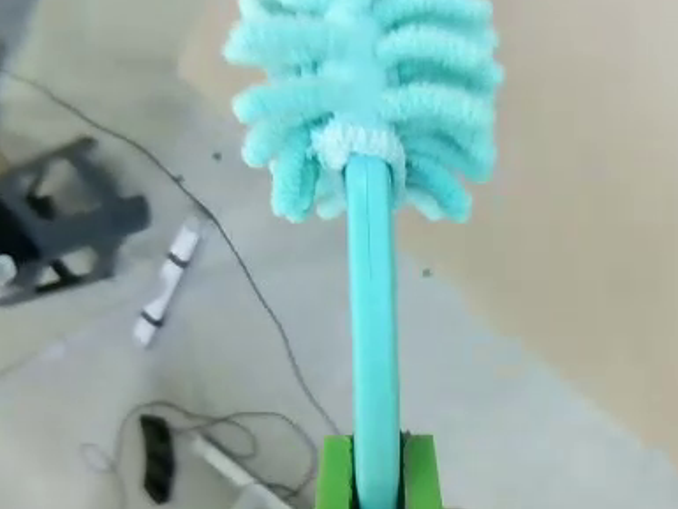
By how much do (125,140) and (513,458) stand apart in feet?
4.42

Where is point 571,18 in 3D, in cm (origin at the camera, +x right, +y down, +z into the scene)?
(16.8, -17.4, 42.4)

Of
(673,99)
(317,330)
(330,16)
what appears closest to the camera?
(330,16)

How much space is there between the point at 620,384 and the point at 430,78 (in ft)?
1.43

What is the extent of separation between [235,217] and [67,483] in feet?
4.88

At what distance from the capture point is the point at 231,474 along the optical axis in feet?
6.15

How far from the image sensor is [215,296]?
173.2 cm

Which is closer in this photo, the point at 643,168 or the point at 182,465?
the point at 643,168

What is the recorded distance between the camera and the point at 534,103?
45.3 cm

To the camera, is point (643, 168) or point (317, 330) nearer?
point (643, 168)

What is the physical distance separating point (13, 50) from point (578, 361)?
194.5cm

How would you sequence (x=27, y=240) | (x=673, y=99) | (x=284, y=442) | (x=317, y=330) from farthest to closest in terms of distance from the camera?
(x=284, y=442) → (x=317, y=330) → (x=27, y=240) → (x=673, y=99)

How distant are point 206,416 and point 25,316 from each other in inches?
31.99

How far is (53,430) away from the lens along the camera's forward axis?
7.383 ft

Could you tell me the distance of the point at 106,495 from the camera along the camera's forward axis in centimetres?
223.7

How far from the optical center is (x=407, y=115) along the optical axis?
0.436ft

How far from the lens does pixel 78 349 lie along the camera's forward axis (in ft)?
6.69

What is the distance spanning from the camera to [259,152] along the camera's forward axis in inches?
5.43

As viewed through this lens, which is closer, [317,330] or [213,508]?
[317,330]

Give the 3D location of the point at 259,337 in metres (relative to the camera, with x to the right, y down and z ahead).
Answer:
(-0.215, 0.223, 1.714)

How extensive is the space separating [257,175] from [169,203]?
0.31 m

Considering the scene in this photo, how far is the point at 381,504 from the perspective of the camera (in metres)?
0.12

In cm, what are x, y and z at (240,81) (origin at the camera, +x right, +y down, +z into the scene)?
(-8.6, -15.0, 53.7)
